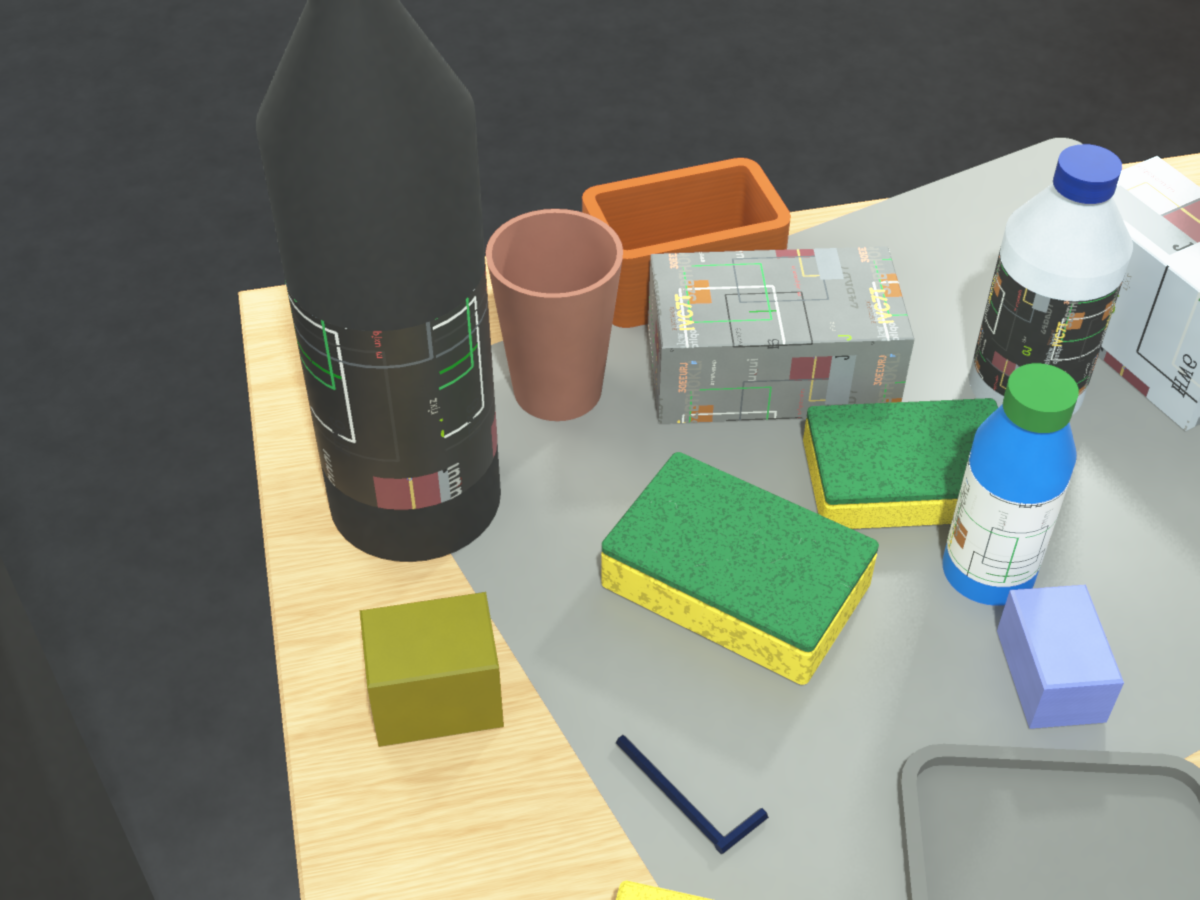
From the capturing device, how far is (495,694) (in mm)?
676

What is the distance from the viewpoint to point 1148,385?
32.87 inches

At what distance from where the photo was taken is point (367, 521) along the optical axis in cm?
74.5

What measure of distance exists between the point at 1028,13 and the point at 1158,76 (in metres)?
0.254

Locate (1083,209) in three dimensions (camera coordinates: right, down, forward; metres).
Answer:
(0.233, -0.116, 0.742)

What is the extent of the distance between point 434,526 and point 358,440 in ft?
0.222

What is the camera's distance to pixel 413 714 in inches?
26.58

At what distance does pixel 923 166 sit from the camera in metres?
2.307

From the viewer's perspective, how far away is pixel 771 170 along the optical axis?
2299mm

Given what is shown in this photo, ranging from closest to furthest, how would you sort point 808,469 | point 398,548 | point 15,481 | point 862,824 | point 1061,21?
point 862,824, point 398,548, point 808,469, point 15,481, point 1061,21

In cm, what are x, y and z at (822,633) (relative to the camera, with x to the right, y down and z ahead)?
(10.0, 8.3, 69.4)

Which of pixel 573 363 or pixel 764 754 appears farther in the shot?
pixel 573 363

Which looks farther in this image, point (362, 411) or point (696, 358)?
point (696, 358)

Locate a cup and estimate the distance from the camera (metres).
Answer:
(558, 324), 0.765 metres

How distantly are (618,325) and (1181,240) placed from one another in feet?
0.998

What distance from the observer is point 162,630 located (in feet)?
5.651

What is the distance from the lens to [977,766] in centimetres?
68.0

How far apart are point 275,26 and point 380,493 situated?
2.024 metres

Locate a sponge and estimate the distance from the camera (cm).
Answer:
[739,566], 71.9 cm
